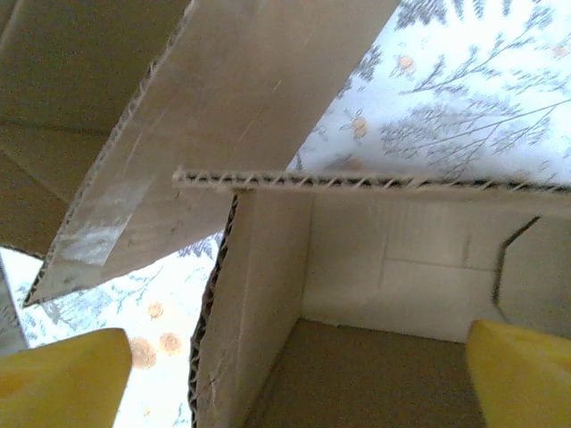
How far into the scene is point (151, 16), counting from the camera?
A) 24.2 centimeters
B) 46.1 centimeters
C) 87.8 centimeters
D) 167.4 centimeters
A
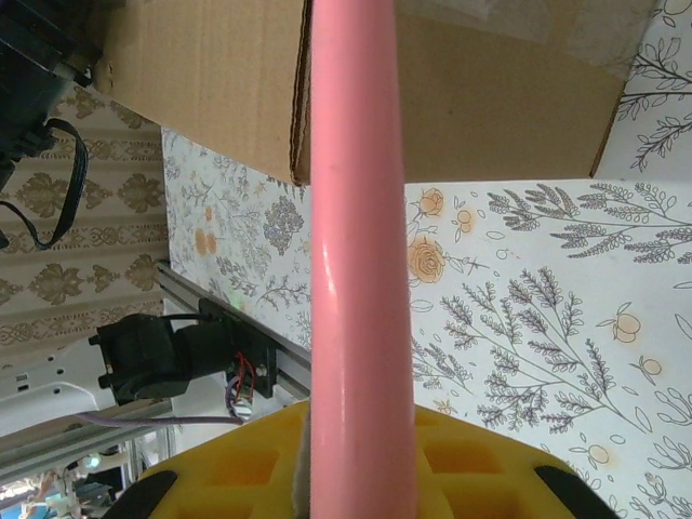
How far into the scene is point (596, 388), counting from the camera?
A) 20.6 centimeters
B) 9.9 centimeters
A
